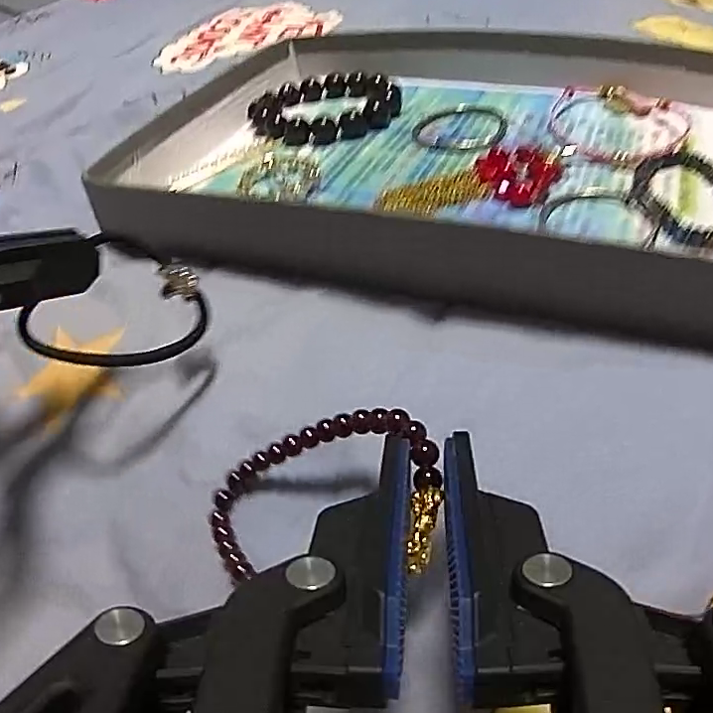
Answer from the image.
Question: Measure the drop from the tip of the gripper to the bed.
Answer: Roughly 25 mm.

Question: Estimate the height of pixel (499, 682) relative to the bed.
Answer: Roughly 66 mm.

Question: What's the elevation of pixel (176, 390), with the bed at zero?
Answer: Roughly 0 mm.

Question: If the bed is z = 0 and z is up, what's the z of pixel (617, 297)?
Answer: Roughly 16 mm.

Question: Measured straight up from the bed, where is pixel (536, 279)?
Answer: Roughly 18 mm.

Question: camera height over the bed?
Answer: Roughly 140 mm.

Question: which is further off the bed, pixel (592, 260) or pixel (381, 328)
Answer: Pixel (592, 260).

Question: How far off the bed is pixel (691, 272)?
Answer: Roughly 30 mm.

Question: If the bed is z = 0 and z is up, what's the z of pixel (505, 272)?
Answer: Roughly 18 mm.

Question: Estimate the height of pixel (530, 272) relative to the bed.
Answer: Roughly 20 mm.

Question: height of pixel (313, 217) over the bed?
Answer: Roughly 28 mm.

